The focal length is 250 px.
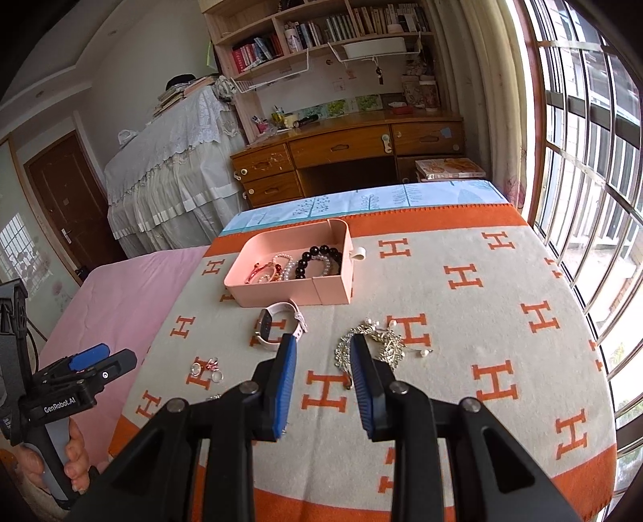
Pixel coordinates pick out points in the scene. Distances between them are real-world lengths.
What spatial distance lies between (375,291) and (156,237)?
1.79 metres

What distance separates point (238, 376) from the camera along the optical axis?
0.877ft

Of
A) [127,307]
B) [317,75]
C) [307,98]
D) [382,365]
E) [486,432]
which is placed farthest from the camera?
[307,98]

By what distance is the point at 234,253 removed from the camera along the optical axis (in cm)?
48.1

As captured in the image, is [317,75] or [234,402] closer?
[234,402]

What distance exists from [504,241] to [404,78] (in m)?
1.33

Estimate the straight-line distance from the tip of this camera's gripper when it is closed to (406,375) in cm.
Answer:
13.7

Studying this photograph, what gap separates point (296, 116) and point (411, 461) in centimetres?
168.6

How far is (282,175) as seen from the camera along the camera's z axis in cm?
119.0

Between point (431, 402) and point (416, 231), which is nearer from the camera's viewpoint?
point (431, 402)

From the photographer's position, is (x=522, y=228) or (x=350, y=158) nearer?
(x=522, y=228)

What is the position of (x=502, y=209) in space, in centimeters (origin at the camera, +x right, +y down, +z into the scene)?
(34.2, -12.9, 36.1)

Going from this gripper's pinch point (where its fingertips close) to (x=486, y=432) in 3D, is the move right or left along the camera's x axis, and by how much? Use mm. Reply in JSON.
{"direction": "right", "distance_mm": 49}

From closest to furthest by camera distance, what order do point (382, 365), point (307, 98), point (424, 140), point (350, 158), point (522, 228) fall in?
1. point (382, 365)
2. point (522, 228)
3. point (424, 140)
4. point (350, 158)
5. point (307, 98)

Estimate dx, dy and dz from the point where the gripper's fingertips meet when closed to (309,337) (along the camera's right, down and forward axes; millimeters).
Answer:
(-17, 36, 158)

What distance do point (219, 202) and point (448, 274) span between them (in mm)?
1309

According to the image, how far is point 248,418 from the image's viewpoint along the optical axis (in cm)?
6.7

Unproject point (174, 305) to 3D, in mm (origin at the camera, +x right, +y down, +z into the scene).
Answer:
(-287, 55, 412)

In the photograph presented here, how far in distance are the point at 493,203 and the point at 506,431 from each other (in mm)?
477

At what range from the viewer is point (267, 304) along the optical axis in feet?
1.11

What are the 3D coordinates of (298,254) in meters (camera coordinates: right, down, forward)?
(-0.041, -0.038, 0.412)

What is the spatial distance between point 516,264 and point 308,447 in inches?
13.65

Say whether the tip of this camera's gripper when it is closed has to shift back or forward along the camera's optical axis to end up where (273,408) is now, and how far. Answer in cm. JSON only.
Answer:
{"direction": "back", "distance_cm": 5.7}

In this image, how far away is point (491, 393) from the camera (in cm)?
17.4

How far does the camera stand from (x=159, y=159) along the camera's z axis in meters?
1.23

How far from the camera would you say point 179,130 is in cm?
113.1

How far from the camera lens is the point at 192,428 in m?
0.06
